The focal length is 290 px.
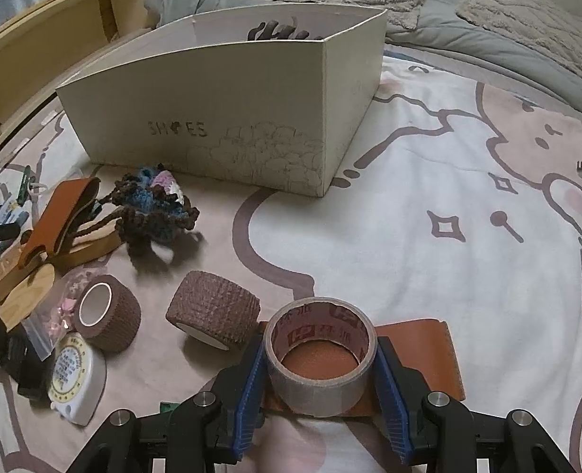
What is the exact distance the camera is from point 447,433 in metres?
0.053

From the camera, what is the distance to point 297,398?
97 millimetres

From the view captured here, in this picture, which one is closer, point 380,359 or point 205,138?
point 380,359

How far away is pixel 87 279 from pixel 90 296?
1.6 centimetres

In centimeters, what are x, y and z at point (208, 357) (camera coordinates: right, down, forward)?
(-4.6, 6.3, 14.3)

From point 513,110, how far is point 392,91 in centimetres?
19.3

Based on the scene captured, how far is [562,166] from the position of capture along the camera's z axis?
243 millimetres

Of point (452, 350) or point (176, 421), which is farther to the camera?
point (452, 350)

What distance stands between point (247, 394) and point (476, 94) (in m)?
0.445

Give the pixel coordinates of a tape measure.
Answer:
(74, 374)

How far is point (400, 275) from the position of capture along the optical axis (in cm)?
16.7

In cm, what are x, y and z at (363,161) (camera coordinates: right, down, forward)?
(6.1, -6.6, 24.2)

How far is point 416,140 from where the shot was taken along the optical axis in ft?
0.855

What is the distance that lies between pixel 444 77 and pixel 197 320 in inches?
16.98

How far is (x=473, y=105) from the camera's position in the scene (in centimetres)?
31.5

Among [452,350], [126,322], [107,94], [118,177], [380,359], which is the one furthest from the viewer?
[118,177]

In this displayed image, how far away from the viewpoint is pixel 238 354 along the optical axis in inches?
5.63

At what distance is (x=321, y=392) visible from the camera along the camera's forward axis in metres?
0.091
